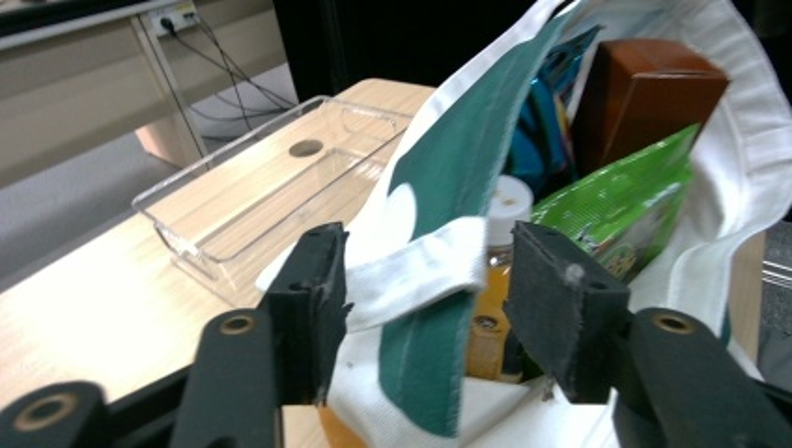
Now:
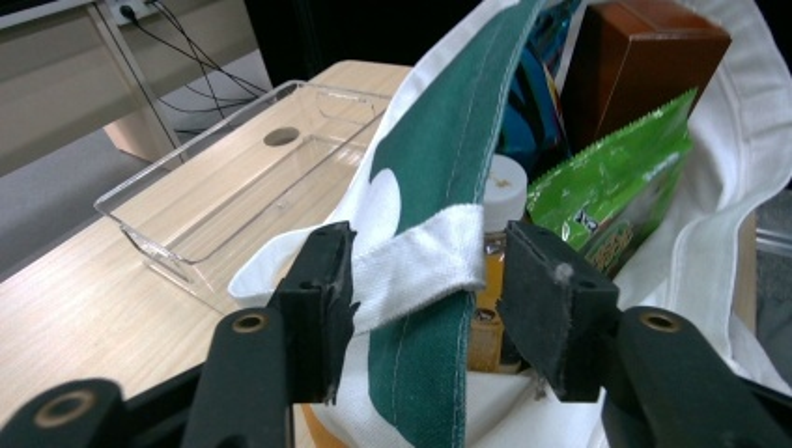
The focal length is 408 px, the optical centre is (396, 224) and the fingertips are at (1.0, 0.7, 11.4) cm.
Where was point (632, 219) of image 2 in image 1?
[634, 243]
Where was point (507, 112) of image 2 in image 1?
[516, 138]
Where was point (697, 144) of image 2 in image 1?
[701, 176]
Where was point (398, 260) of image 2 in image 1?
[410, 263]
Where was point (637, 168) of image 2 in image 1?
[639, 195]
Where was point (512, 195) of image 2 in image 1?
[516, 212]
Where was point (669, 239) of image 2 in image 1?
[669, 264]
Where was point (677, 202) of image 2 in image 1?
[680, 230]
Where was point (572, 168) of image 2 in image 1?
[576, 192]
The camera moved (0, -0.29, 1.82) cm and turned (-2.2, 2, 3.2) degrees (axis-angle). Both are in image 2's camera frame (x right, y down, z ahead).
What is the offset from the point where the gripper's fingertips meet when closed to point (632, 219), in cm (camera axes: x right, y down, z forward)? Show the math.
Match in image 1: (634, 243)
Lens distortion: small
Corrected for the turn = (634, 243) rotated by (2.2, -2, -3.2) degrees = (615, 214)
Shift in x = 615 - 632 = -17 px
Pixels from centre = 615 - 396 = 219 px
Depth = (focal length · move right - pixels from centre · move ahead) / shift = (408 · 0 - 219 · 1.82) / (-17) = (0 - 398.58) / (-17) = -398.58 / (-17) = 23.4 cm
Right of the camera = (x - centre x) · depth / focal length = (632 - 396) · 23.4 / 408 = 13.5 cm
Down from the camera = (y - centre y) · depth / focal length = (219 - 224) · 23.4 / 408 = -0.3 cm
From the fingertips = (right, down, depth) - fingertips = (13.5, -0.3, 23.4) - (1.0, 0.7, 11.4) = (12.5, -1.0, 12.0) cm
If I closed now, would that point be between the fingertips? no
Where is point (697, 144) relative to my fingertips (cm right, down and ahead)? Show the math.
Match in image 1: (701, 176)
Lens distortion: small
Corrected for the turn = (701, 176) rotated by (2.2, -2, -3.2) degrees = (678, 145)
Shift in x = 678 - 697 = -19 px
Pixels from centre = 678 - 396 = 282 px
Depth = (focal length · move right - pixels from centre · move ahead) / shift = (408 · 0 - 282 · 1.82) / (-19) = (0 - 513.24) / (-19) = -513.24 / (-19) = 27.0 cm
Right of the camera ≈ 20.2 cm
Down from the camera ≈ -5.4 cm
From the fingertips = (right, down, depth) - fingertips = (20.2, -5.4, 27.0) - (1.0, 0.7, 11.4) = (19.2, -6.1, 15.6) cm
If I closed now, would that point be between the fingertips? no
